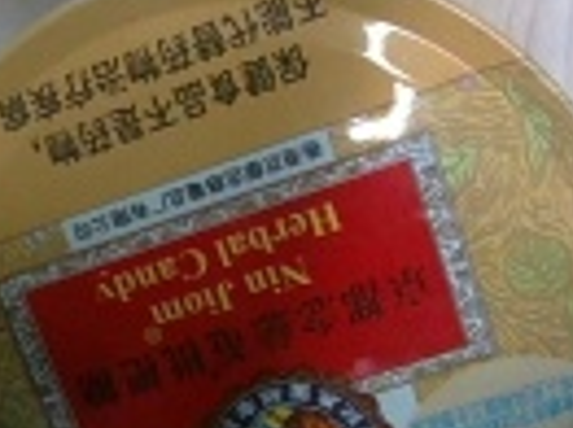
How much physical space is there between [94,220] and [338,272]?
0.81 inches

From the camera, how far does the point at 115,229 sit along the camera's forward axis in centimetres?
7.7

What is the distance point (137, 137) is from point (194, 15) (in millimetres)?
11

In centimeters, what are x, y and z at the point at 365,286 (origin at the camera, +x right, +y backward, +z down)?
(0.6, -8.0, 0.6)

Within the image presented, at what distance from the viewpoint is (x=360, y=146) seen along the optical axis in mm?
78

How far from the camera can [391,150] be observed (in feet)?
0.26

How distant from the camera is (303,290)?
0.08 m

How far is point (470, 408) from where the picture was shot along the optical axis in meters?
0.08

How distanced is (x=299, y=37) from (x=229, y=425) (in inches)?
1.30

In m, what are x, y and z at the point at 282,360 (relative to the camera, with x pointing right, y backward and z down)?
(-0.001, -0.081, 0.012)

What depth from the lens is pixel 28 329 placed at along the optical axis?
0.08 metres

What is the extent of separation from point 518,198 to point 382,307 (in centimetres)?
1.4

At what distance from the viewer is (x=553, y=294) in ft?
0.27

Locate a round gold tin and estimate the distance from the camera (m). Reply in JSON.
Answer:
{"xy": [260, 342], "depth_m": 0.080}

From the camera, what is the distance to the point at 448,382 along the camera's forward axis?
3.27 inches
